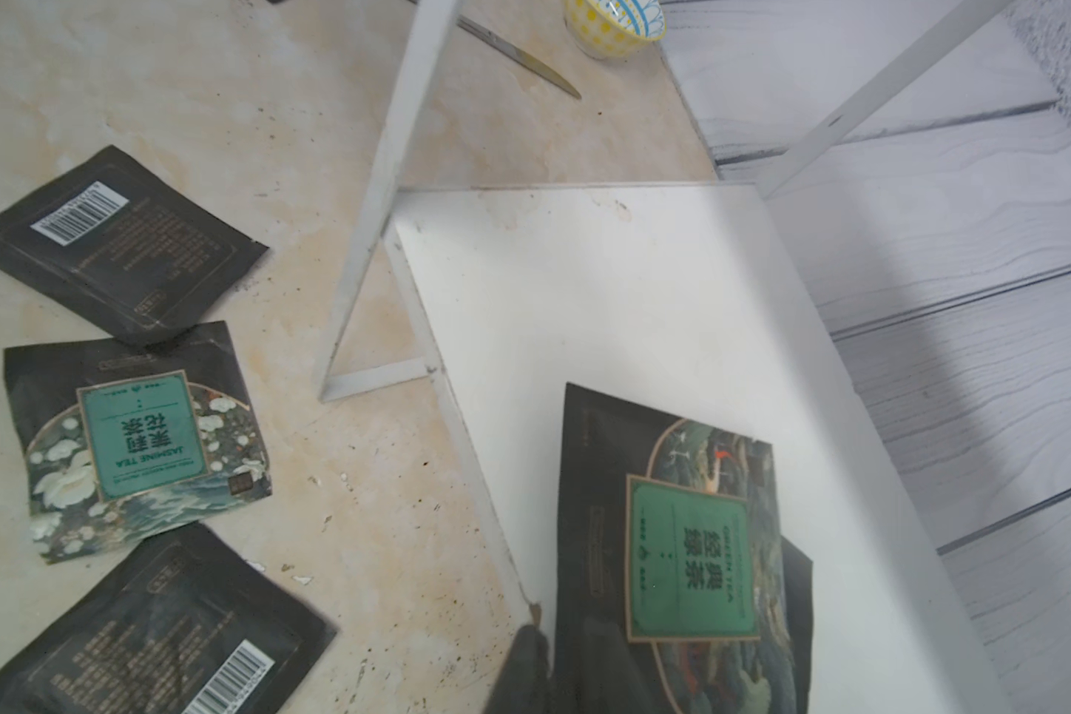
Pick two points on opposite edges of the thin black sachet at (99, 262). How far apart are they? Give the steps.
Real size ≈ 7.6 cm
Opposite edges: (69, 308), (156, 177)
Apparent size = √((156 − 69)² + (308 − 177)²) = 157 px
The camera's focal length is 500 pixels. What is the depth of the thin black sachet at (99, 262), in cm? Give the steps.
Distance from the camera = focal length × real size ÷ apparent size = 500 × 7.6 ÷ 157 = 24.2 cm
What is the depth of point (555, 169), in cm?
42.4
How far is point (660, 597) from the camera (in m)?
0.12
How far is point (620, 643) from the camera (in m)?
0.09
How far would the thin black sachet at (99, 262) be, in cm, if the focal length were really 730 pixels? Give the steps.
Distance from the camera = focal length × real size ÷ apparent size = 730 × 7.6 ÷ 157 = 35.3 cm
